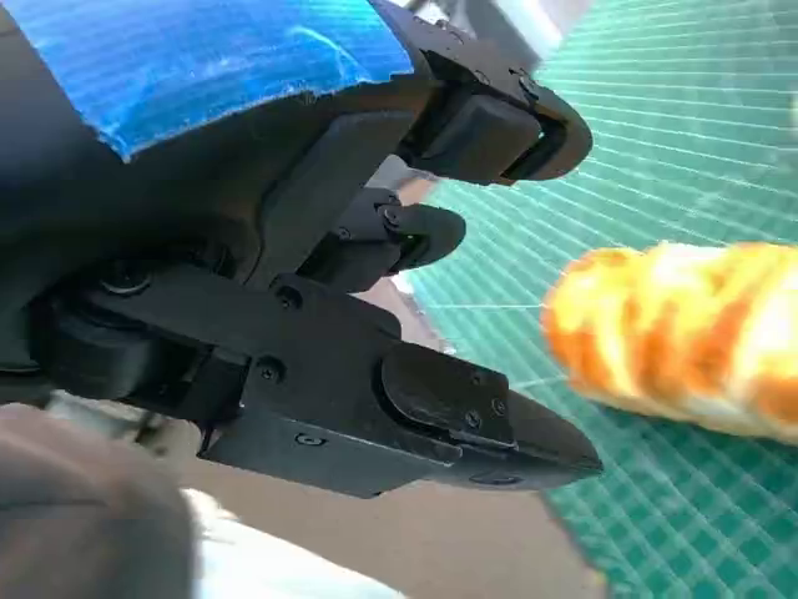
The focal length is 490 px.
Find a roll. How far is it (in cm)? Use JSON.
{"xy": [673, 330], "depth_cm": 14.7}
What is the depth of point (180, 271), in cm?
6.4
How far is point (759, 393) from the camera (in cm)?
12.8
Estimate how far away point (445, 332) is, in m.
0.32
